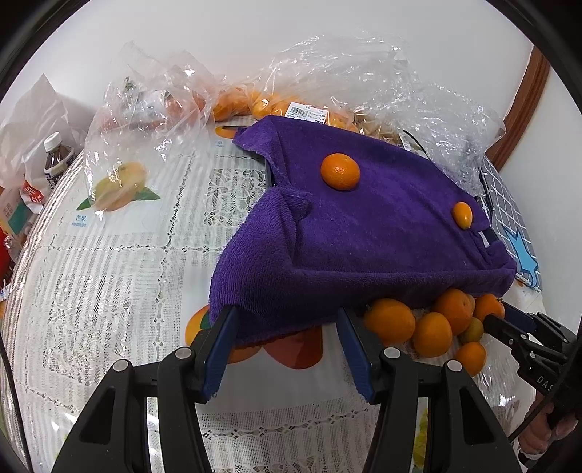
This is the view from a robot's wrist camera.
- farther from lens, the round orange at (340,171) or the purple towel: the round orange
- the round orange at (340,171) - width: 4.0 cm
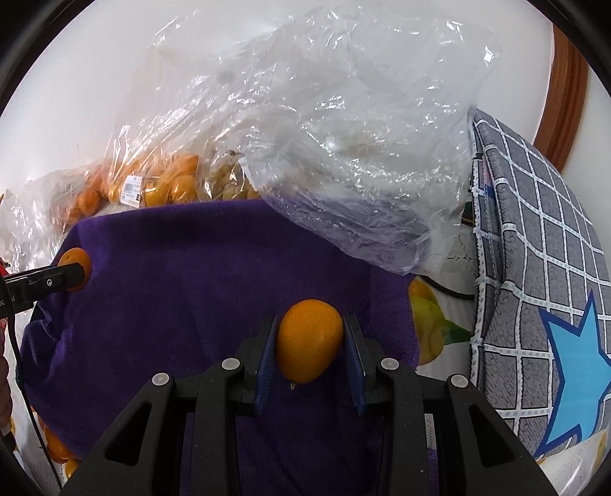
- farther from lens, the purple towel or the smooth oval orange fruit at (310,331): the purple towel
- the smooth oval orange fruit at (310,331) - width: 2.9 cm
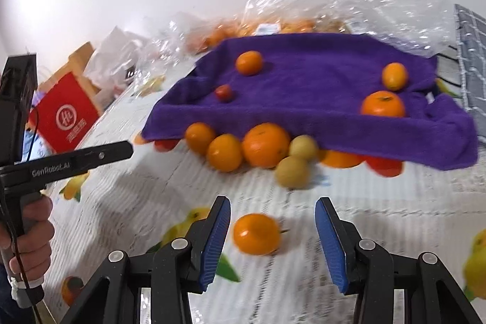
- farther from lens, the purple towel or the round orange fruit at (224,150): the purple towel
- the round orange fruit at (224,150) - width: 3.2 cm
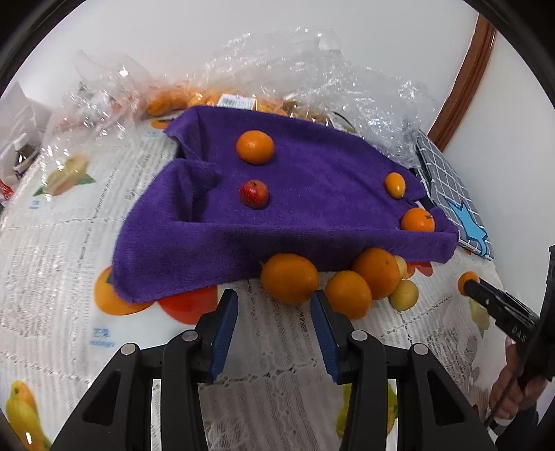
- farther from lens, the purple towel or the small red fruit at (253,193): the small red fruit
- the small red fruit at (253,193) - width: 2.3 cm
